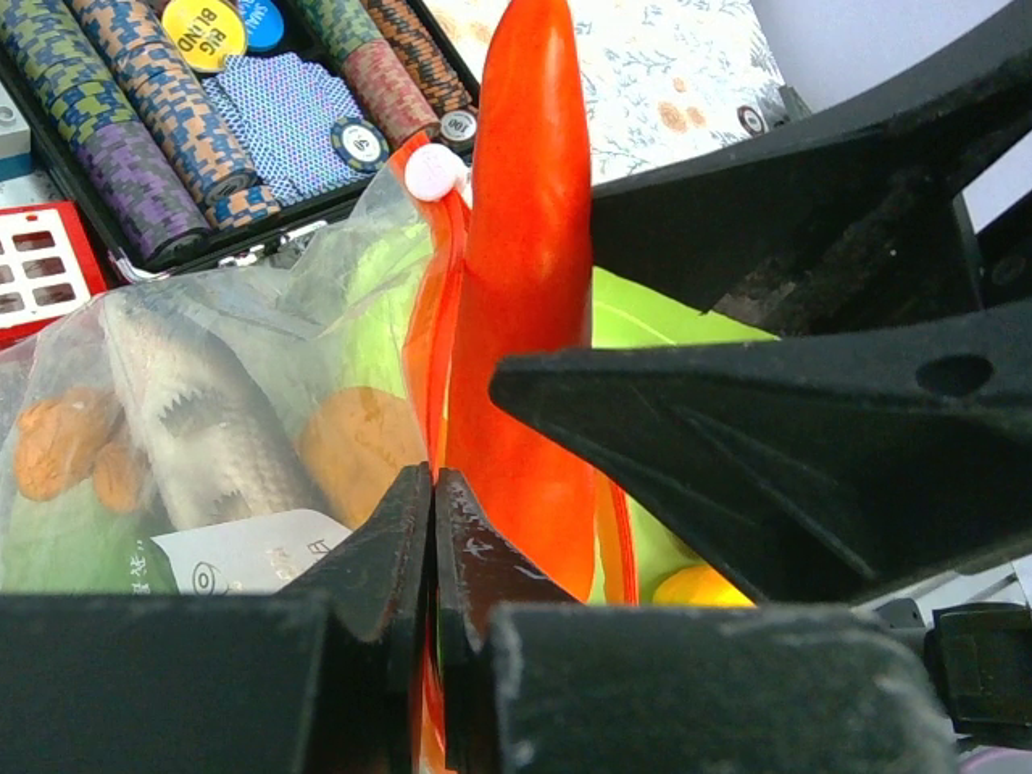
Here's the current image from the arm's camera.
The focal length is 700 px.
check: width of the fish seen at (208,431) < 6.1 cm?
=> Yes.
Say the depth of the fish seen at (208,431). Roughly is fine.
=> Approx. 23 cm.
